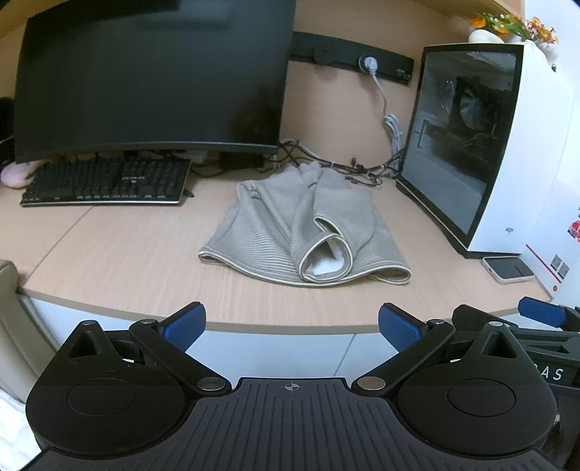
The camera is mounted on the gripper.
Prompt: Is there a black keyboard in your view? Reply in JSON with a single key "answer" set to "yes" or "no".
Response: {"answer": "yes"}

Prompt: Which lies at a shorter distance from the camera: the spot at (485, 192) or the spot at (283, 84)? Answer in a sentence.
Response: The spot at (485, 192) and the spot at (283, 84) differ in depth, and the closer of them is the spot at (485, 192).

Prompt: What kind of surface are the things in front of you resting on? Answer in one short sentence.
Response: They are resting on a light wood-coloured desktop.

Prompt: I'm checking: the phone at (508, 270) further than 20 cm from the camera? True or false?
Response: true

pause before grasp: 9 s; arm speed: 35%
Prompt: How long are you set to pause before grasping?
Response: 9 seconds

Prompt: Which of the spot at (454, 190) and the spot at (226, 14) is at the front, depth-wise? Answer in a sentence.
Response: Weighing the spot at (454, 190) against the spot at (226, 14) for camera distance, the nearer is the spot at (226, 14).

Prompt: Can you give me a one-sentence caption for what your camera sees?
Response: A robot gripper faces a desk holding a monitor, a keyboard and a folded grey striped garment.

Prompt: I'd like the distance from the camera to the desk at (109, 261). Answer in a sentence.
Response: The desk at (109, 261) has a depth from the camera of 31.3 cm.

